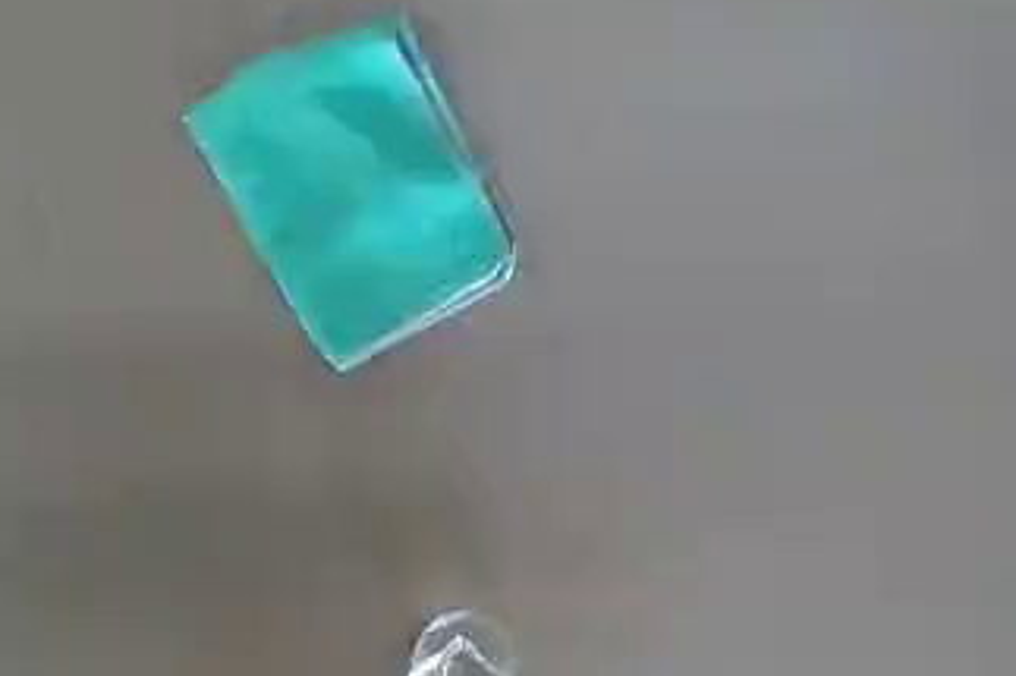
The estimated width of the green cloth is 12 centimetres.
